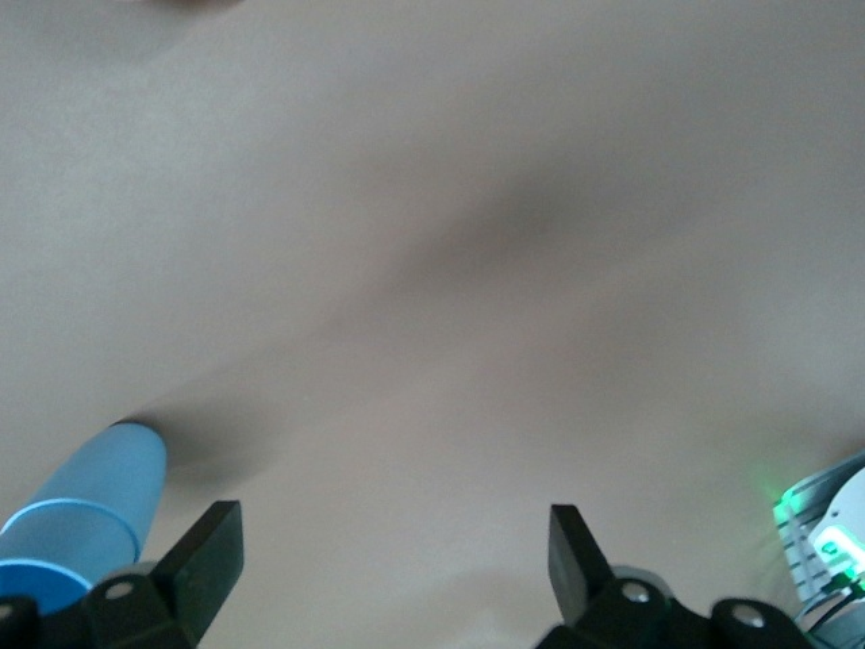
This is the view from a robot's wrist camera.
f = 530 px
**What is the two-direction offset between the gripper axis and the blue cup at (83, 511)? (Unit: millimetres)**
left by 202 mm, down by 70 mm

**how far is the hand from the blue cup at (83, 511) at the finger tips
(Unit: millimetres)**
259 mm

